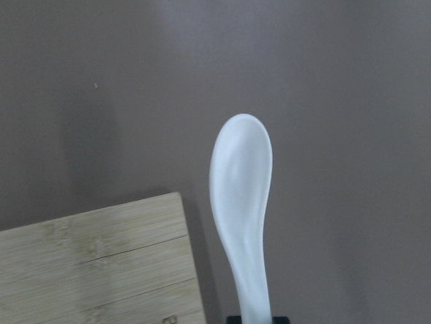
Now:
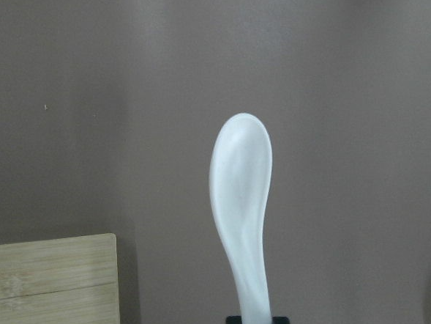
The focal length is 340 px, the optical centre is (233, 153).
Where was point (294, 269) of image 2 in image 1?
[342, 209]
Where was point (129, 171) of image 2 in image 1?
[180, 137]
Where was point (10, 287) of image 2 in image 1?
[95, 250]
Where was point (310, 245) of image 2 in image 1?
[353, 186]
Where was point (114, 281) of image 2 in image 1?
[185, 234]
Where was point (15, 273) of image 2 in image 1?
[97, 236]
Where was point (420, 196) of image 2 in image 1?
out of view
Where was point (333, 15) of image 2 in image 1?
out of view
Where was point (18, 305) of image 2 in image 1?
[105, 264]
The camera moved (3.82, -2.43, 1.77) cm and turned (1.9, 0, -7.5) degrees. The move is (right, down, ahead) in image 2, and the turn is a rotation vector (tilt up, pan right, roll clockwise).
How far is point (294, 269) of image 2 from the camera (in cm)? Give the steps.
Same point in image 1: (342, 209)
Lens distortion: small
Without the rotation = (342, 209) rotated by (-1.9, 0, 7.5) degrees = (334, 235)
Shift in x = 334 − 294 = 40 px
Pixels from centre = 334 − 233 = 101 px
Depth = (focal length × move right − pixels from centre × move ahead) / shift = (340 × 3.82 − 101 × 1.77) / 40 = (1298.8 − 178.77) / 40 = 1120.03 / 40 = 28.0 cm
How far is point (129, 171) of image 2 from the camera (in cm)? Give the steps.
Same point in image 1: (180, 137)
Lens distortion: small
Without the rotation = (180, 137) rotated by (-1.9, 0, 7.5) degrees = (182, 141)
Shift in x = 182 − 129 = 53 px
Pixels from centre = 182 − 233 = -51 px
Depth = (focal length × move right − pixels from centre × move ahead) / shift = (340 × 3.82 − (-51) × 1.77) / 53 = (1298.8 − (-90.27)) / 53 = 1389.07 / 53 = 26.2 cm
